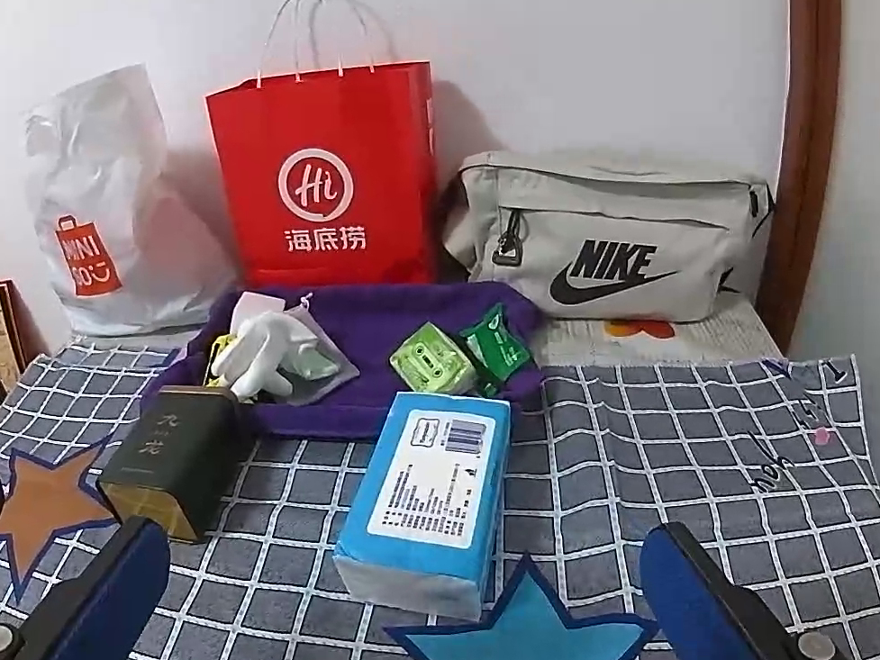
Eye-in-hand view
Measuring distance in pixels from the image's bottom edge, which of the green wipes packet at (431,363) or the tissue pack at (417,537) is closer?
The tissue pack
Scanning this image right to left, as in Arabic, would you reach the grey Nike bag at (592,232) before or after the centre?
Before
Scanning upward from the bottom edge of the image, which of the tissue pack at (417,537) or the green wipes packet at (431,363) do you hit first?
The tissue pack
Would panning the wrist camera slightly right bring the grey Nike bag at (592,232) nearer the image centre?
Yes
